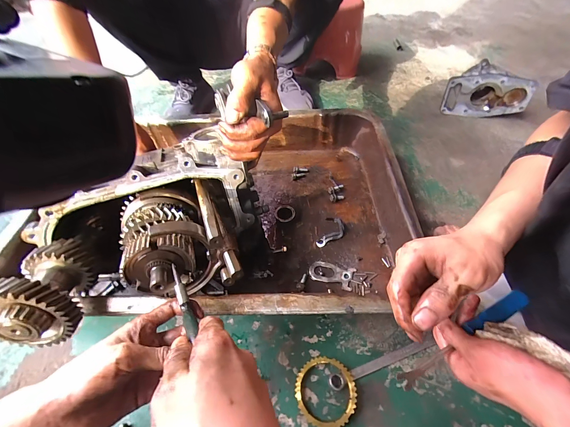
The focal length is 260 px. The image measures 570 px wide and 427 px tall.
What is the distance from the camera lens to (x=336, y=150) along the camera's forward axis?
24.83 inches

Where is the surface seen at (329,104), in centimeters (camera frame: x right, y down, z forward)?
(14.5, -35.9, 84.3)

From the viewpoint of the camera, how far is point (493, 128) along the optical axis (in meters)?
0.72

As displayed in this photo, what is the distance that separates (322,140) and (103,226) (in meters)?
0.47

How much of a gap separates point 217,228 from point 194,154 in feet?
0.51

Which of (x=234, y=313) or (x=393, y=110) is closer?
(x=234, y=313)

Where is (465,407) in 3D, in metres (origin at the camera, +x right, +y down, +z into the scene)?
(0.233, 0.251, 0.332)

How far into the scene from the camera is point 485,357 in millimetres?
228

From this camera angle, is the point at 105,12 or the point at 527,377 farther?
the point at 105,12

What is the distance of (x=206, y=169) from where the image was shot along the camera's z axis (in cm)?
35.2

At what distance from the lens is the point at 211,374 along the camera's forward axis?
5.53 inches

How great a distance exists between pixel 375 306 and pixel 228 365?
20.7 cm

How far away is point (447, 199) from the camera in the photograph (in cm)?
55.4

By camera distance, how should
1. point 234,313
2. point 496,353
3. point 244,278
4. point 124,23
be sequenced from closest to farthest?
point 496,353 → point 234,313 → point 244,278 → point 124,23

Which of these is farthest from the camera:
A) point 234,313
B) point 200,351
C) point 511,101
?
point 511,101

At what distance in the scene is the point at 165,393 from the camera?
138 mm

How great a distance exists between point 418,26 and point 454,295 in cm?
152.9

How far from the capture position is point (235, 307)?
1.022 ft

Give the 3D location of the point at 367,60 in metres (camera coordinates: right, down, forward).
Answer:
(0.325, -0.604, 1.015)

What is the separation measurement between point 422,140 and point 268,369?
672 millimetres

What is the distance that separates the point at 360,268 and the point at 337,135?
0.33m

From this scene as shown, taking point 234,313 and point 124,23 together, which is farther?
point 124,23

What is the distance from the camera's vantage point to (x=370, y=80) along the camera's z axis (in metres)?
0.91
